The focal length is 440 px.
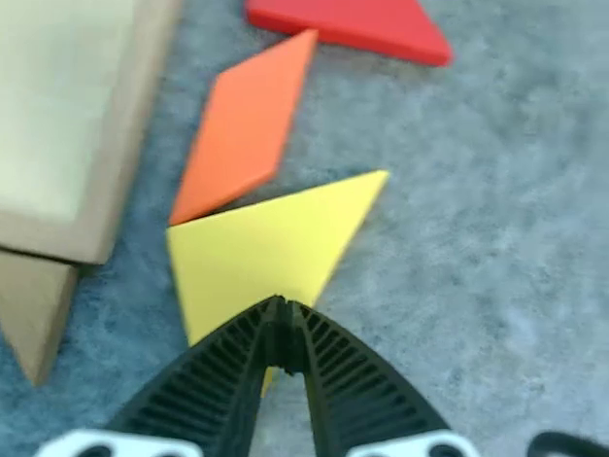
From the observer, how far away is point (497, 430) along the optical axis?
0.131 metres

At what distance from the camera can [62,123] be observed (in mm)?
139

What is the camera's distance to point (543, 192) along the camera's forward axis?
14.0 cm

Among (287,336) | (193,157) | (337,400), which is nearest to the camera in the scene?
(337,400)

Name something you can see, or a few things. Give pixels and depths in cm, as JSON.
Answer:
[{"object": "yellow triangle", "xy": [269, 250], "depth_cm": 12.5}]

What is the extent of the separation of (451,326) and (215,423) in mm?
82

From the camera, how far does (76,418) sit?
0.130 metres

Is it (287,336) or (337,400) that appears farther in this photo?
(287,336)

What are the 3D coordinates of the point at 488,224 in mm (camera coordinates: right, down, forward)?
(59, -1, 139)

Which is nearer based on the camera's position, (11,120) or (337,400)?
(337,400)

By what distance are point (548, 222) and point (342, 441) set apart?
102 millimetres

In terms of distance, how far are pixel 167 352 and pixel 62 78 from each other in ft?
0.304

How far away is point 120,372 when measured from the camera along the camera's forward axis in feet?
0.434

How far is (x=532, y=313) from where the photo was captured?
0.135 metres

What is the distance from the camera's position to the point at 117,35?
0.471ft

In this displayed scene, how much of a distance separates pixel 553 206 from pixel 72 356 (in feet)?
0.512

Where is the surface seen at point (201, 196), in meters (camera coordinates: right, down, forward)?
(-0.031, -0.009, 0.131)

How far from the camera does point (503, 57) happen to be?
146 millimetres
